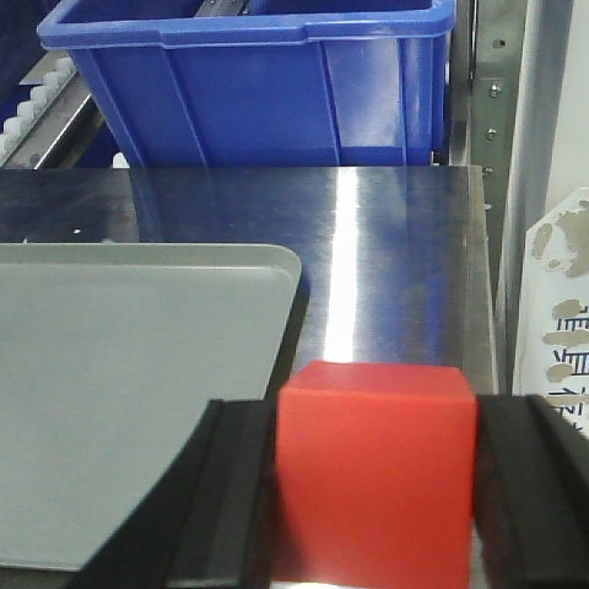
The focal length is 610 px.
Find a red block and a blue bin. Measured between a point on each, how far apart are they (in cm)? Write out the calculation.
Red block: at (374, 447), depth ≈ 9.8 cm
Blue bin: at (295, 82), depth ≈ 52.6 cm
Gap across the image ≈ 20.4 cm
Depth gap = 52.6 - 9.8 = 42.8 cm
Distance = √(gap across the image² + depth gap²) = √(20.4² + 42.8²) = 47.4 cm
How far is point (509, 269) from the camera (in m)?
0.927
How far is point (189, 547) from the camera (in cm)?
7.7
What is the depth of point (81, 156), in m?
0.711
